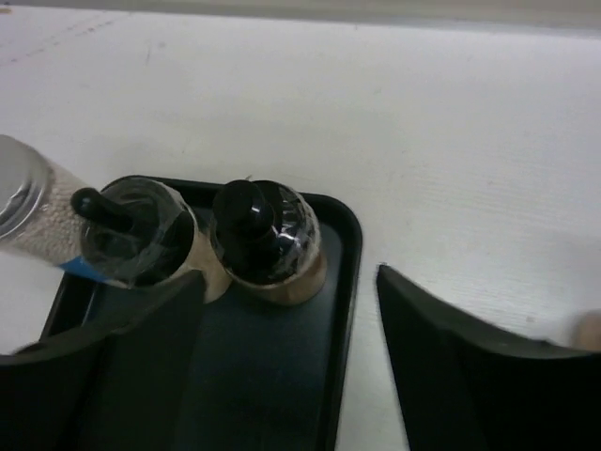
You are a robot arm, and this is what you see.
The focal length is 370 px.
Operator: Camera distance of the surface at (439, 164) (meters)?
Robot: roughly 0.317 m
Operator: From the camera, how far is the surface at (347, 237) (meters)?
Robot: roughly 0.296 m
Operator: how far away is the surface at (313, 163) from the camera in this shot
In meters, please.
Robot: roughly 0.334 m
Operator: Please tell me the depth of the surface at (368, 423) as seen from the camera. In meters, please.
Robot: roughly 0.260 m
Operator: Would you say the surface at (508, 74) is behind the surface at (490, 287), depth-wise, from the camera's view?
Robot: yes
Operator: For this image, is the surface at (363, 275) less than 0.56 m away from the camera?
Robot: yes
